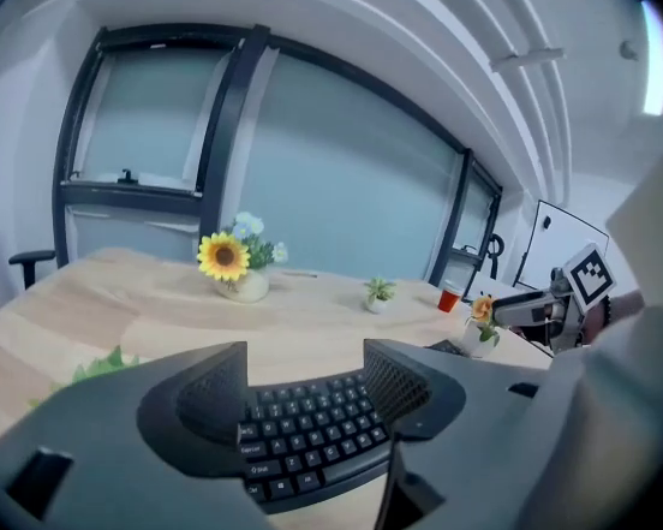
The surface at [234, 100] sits 506 millimeters from the camera.
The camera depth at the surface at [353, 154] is 885 millimeters.
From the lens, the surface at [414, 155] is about 1032 millimeters away.
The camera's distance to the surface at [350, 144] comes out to 856 millimeters.
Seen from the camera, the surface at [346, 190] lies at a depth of 948 millimeters.
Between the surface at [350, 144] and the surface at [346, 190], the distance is 253 millimeters.
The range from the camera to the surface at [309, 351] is 293 millimeters.
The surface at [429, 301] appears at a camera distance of 653 millimeters.
